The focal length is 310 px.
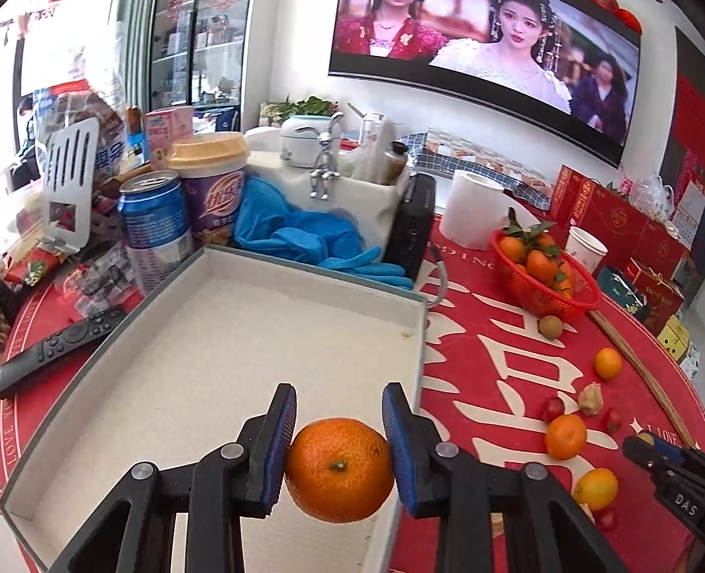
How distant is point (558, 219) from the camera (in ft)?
4.22

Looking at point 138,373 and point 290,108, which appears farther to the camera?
point 290,108

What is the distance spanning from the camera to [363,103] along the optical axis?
1.65m

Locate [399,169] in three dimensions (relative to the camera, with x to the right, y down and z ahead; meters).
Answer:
(0.045, -0.111, 0.272)

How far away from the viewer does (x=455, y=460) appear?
69 millimetres

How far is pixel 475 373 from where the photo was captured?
0.24 m

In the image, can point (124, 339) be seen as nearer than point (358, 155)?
Yes

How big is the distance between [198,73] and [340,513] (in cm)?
235.9

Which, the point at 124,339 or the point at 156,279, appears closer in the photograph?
the point at 124,339

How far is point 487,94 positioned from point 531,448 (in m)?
1.83

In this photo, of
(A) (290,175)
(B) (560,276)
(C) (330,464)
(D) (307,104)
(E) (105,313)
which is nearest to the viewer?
(C) (330,464)

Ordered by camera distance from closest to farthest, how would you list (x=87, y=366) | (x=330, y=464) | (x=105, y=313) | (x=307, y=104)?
(x=330, y=464)
(x=87, y=366)
(x=105, y=313)
(x=307, y=104)

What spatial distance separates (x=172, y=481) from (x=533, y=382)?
0.28 meters

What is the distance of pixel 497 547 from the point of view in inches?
4.71

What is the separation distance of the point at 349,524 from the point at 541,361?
0.782 ft

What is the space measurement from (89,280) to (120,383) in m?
0.14

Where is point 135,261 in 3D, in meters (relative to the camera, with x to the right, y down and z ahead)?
(-0.187, -0.026, 0.218)

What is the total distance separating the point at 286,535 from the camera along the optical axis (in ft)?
0.39

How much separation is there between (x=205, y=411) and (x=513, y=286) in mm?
328

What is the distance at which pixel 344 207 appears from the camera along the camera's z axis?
0.29 m

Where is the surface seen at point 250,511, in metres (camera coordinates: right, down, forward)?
(-0.025, 0.055, 0.057)

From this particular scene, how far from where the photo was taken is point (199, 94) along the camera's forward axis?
5.316 ft

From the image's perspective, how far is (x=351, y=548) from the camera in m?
0.12
